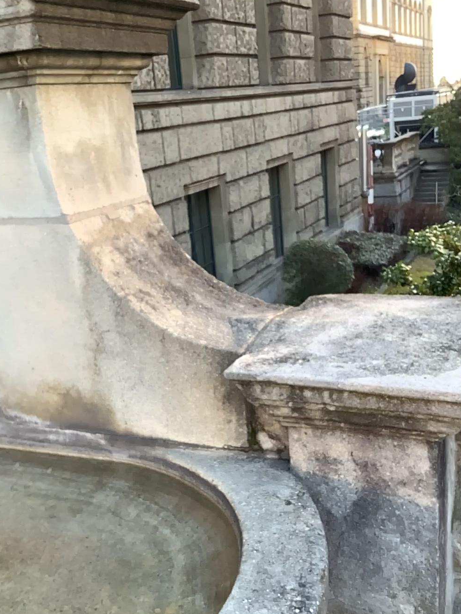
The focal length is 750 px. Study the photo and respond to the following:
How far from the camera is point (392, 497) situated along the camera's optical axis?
5.22 feet

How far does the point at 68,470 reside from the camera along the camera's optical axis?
204 cm

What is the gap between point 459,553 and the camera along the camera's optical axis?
1779 mm

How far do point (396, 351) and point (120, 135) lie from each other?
3.10 ft

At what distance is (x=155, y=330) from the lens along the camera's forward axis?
1.75 m

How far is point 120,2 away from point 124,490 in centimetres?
119

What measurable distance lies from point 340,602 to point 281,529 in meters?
0.43

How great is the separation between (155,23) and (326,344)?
36.4 inches

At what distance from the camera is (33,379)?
1958mm

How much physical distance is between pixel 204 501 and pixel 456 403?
0.67 meters

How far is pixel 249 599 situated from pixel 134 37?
1.32 meters

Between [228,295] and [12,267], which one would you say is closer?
[12,267]

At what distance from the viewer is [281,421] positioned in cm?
163

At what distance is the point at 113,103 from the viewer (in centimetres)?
195

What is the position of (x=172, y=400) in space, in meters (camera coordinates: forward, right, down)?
(1.79, -0.14, 0.22)

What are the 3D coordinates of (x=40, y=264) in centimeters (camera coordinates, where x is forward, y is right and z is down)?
(183, -47, -10)

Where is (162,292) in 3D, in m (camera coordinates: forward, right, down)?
(1.88, -0.17, -0.04)

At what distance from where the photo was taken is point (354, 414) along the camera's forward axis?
1514 millimetres

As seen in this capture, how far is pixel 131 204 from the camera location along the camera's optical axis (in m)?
2.01
